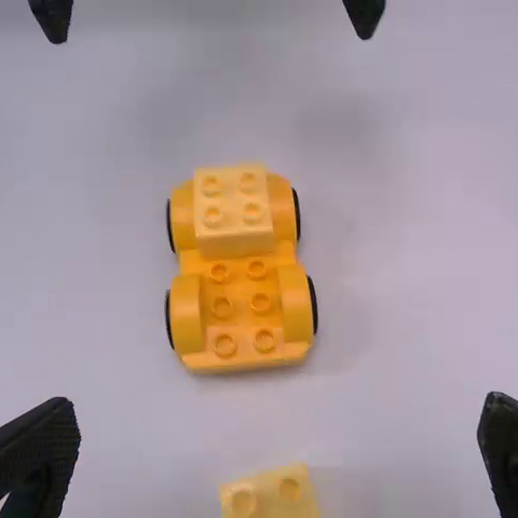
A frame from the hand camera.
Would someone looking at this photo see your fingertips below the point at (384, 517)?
no
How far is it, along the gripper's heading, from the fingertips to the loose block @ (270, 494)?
approx. 0.026m
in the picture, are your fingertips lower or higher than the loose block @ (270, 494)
higher
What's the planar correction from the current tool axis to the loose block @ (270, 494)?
left: 0.002m and down: 0.063m
